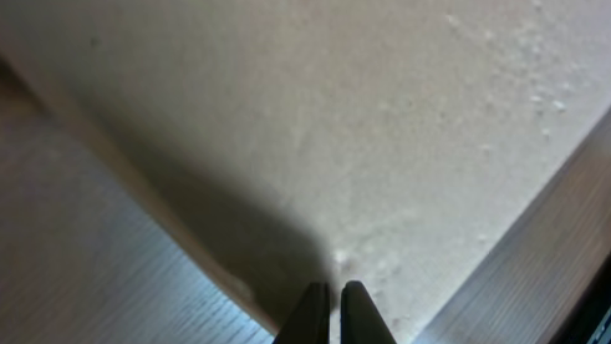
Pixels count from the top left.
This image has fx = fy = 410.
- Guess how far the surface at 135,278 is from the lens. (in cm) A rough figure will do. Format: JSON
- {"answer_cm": 20}
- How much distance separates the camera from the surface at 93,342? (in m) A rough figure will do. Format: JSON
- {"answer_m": 0.20}
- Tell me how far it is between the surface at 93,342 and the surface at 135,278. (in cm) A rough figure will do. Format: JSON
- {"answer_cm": 3}
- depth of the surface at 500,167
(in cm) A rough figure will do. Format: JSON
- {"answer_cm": 12}
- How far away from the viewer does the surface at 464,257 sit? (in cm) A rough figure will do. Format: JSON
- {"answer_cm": 12}
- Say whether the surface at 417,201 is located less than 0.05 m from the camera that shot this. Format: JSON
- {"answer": false}
